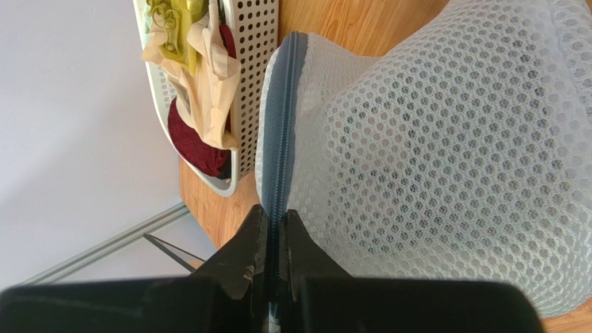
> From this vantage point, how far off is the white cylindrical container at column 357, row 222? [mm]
I can't see the white cylindrical container here.
